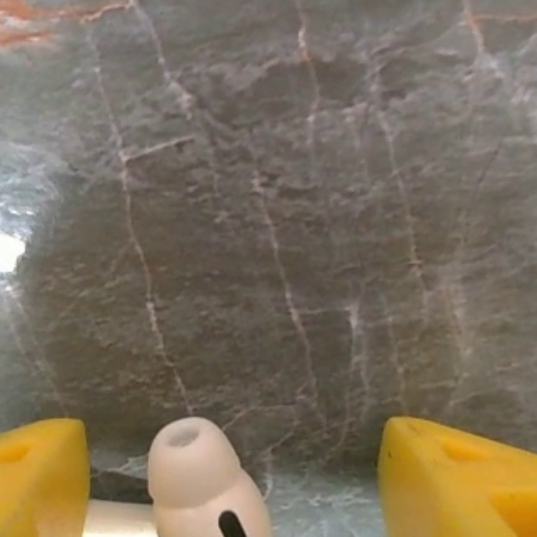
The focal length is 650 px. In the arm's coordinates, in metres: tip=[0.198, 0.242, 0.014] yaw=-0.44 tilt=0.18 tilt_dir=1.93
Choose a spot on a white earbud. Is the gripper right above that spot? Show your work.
White earbud: at (210, 514)
Going straight down, the gripper lands at: (234, 448)
Gap right in the image ≈ -0.002 m
Gap up in the image ≈ -0.003 m
Image right, in the arm's axes = (cos(yaw), sin(yaw)) = (cos(-0.44), sin(-0.44)) = (0.905, -0.426)
Image up, in the arm's axes = (-sin(yaw), cos(yaw)) = (0.426, 0.905)
Move = gap right · image right + gap up · image up = -0.002 · (0.905, -0.426) + (-0.003) · (0.426, 0.905) = (-0.003, -0.002) m
Target = tip + move = (0.198, 0.242) + (-0.003, -0.002) = (0.195, 0.240) m
Distance to move = √((-0.003)² + (-0.002)²) = 0.004 m
Lined up (within 0.02 m)? 0.004 < 0.02, so yes
